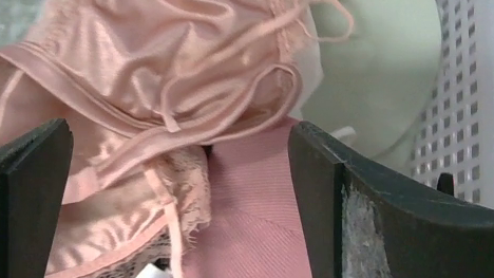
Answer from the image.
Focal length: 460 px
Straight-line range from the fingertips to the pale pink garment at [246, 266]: 12 centimeters.
